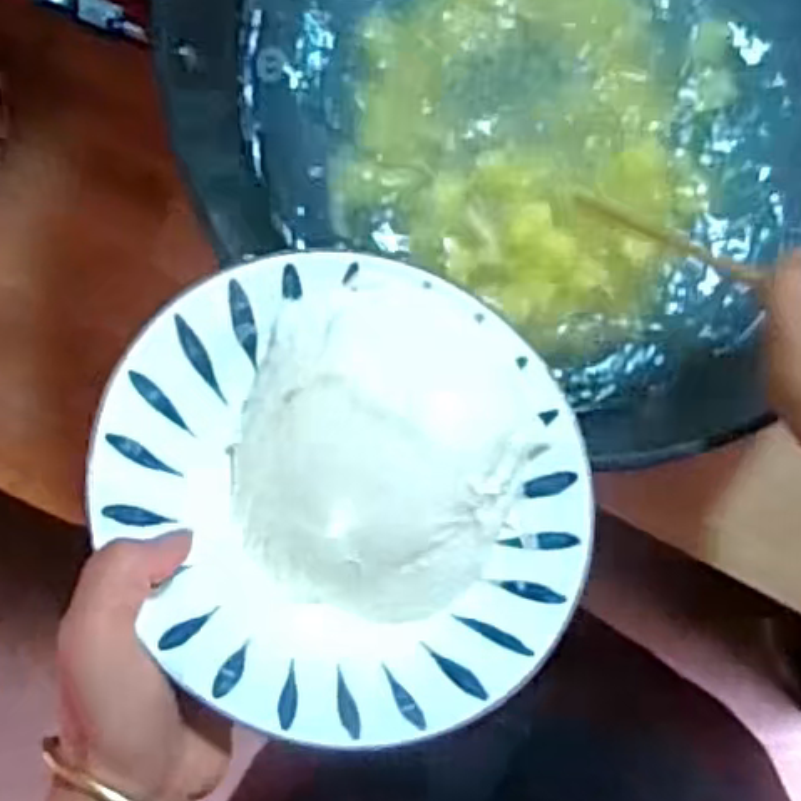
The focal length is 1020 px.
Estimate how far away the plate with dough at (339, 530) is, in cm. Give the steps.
Endpoints: (84, 498), (594, 498)
Real span ≈ 20.4 cm
Span in pixels = 594 - 84 = 510 px
Depth = focal length * real span / span in pixels = 1020 * 20.4 / 510 = 40.8 cm
